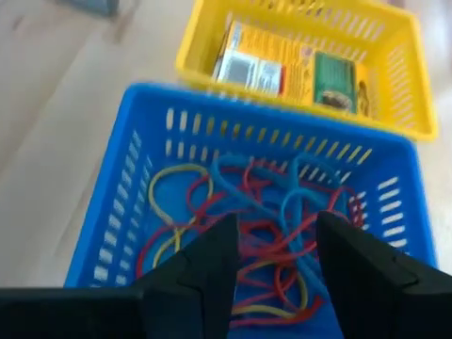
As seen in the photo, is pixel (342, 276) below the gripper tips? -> Yep.
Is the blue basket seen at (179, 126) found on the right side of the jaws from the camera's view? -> nope
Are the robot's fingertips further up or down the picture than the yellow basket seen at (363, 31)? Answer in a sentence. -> In the picture, the robot's fingertips appear further down.
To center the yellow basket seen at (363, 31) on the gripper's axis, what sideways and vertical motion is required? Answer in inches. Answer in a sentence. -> For the TCP to aim directly at the yellow basket seen at (363, 31), the required in-plane correction is 2.9 inches right and 3.1 inches up.
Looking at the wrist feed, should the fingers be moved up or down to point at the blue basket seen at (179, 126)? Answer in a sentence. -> In image space, the end effector points at the blue basket seen at (179, 126) after moving up.
